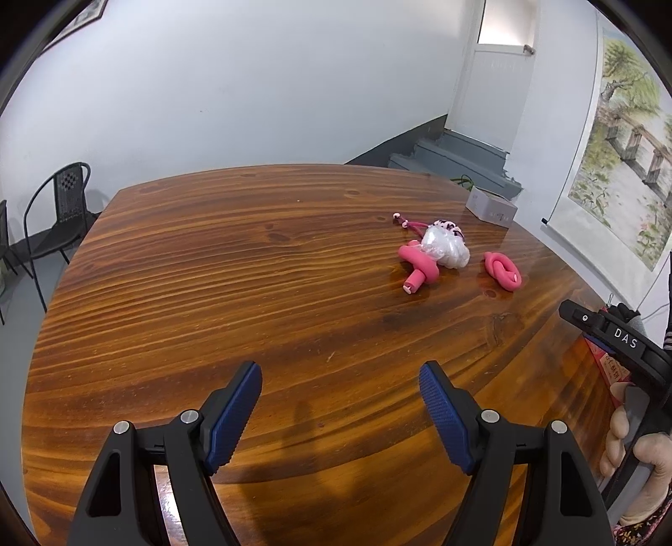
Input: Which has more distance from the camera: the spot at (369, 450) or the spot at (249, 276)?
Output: spot at (249, 276)
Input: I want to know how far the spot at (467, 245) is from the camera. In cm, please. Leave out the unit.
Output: 38.5
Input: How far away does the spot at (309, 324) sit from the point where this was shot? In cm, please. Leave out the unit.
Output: 21.4
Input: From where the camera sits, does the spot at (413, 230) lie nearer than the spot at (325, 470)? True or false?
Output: false
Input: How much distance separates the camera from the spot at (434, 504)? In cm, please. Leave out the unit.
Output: 11.5
